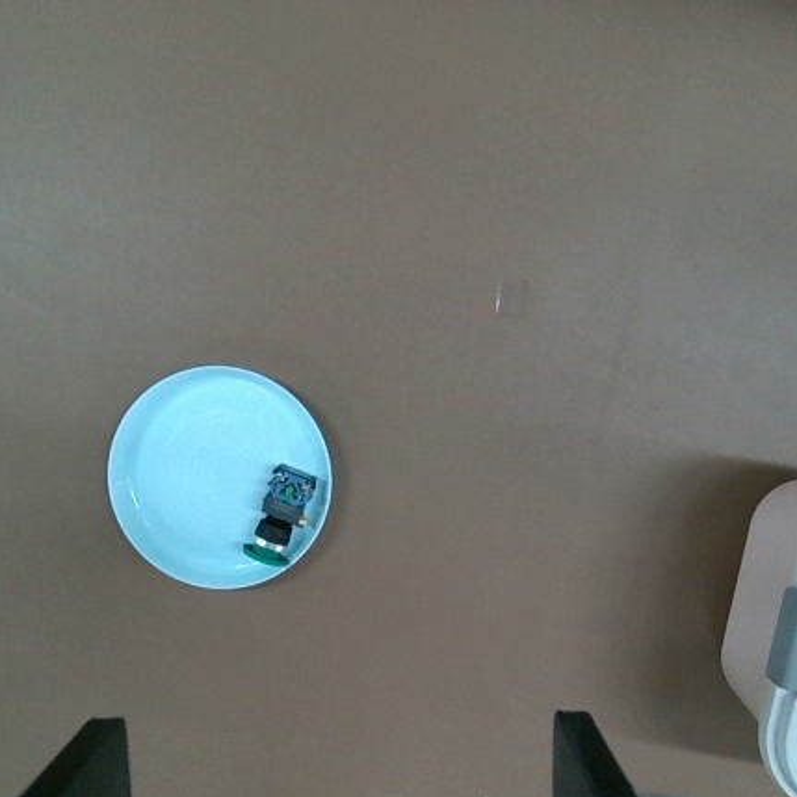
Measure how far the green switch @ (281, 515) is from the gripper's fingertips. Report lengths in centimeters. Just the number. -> 42.3
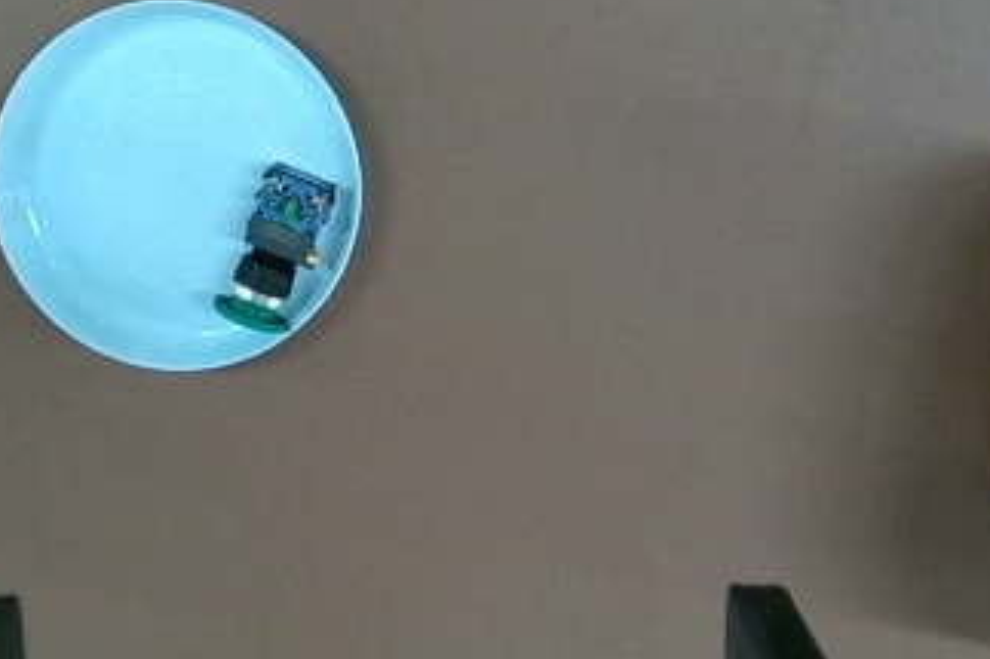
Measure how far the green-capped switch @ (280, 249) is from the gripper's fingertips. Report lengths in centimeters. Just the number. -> 41.8
